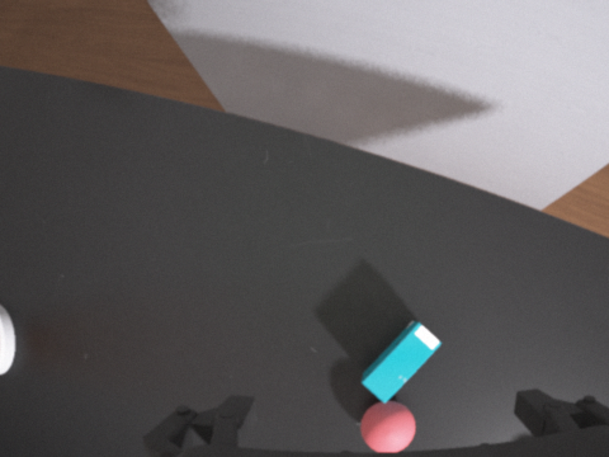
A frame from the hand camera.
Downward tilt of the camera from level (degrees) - 74 degrees
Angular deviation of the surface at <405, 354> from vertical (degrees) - 90 degrees
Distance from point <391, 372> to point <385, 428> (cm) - 4.4 cm
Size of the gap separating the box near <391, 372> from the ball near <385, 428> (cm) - 0.5 cm
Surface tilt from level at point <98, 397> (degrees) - 0 degrees
